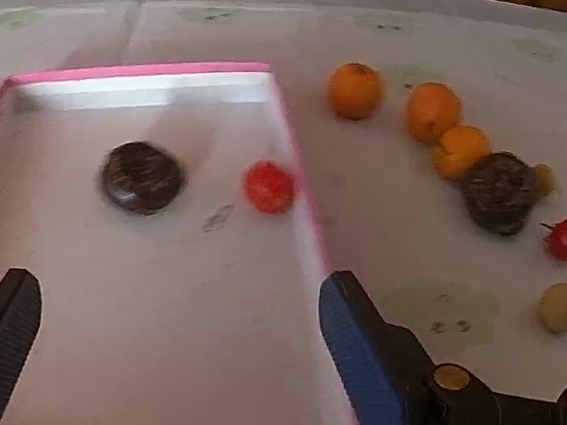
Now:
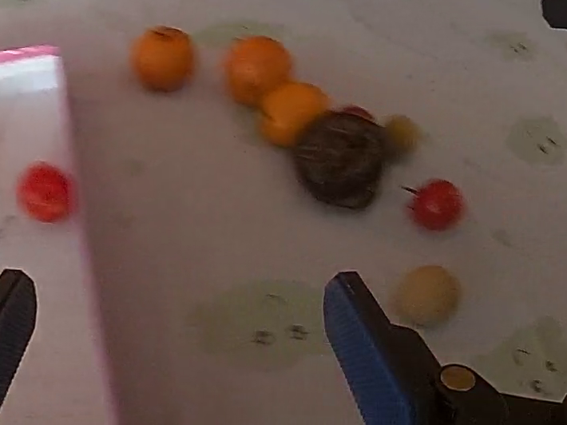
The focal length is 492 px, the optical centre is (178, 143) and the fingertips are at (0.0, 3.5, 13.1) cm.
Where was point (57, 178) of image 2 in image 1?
[283, 178]
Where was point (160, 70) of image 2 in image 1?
[353, 100]
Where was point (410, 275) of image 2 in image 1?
[550, 289]
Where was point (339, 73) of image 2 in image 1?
[494, 123]
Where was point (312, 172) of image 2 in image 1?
[479, 201]
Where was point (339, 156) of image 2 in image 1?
[505, 189]
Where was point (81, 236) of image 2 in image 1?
[304, 229]
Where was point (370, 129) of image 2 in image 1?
[525, 171]
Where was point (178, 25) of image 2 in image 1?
[368, 64]
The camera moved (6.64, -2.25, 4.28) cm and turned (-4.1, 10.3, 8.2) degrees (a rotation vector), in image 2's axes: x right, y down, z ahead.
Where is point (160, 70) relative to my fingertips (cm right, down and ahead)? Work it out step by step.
Same point in image 1: (353, 100)
Lens distortion: too large to triangulate
Depth by eye ≈ 29.3 cm
Right of the camera = (x - centre x) · depth / focal length = (160 - 178) · 29.3 / 492 = -1.1 cm
Down from the camera = (y - centre y) · depth / focal length = (70 - 143) · 29.3 / 492 = -4.3 cm
Offset = (right, down, depth) - fingertips = (-1.1, -4.3, 29.3) - (0.0, 3.5, 13.1) = (-1.1, -7.8, 16.2) cm
Between the fingers? no
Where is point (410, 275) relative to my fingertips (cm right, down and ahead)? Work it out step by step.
Same point in image 1: (550, 289)
Lens distortion: too large to triangulate
Depth by eye ≈ 19.5 cm
Right of the camera ≈ 10.3 cm
Down from the camera ≈ 5.9 cm
Offset = (right, down, depth) - fingertips = (10.3, 5.9, 19.5) - (0.0, 3.5, 13.1) = (10.3, 2.4, 6.4) cm
Between the fingers? no
